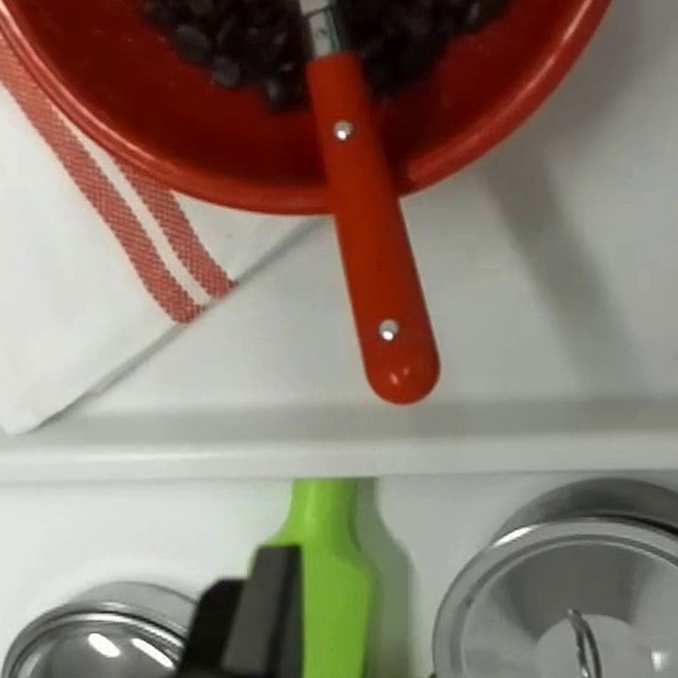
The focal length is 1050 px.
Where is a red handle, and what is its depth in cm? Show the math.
Pixel: (362, 188)
Edge pixels: (335, 55), (410, 402)
Size in pixels = sqrt((410 - 335)^2 + (402 - 55)^2) = 355 px
Real size ≈ 9.0 cm
Depth = focal length * real size / size in pixels = 1050 * 9.0 / 355 = 26.6 cm
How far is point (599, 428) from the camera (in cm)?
33.2
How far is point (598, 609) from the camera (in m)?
0.332
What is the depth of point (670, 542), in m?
0.317
